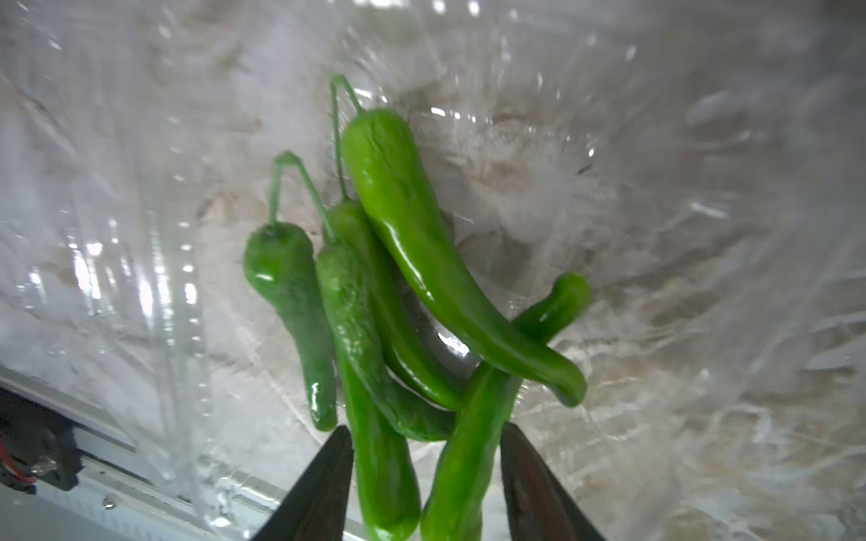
> If I'm the end effector, what's the offset to the pepper at pixel (464, 468) from my fingertips?
It needs 11 millimetres to the right, 7 millimetres down and 3 millimetres back.
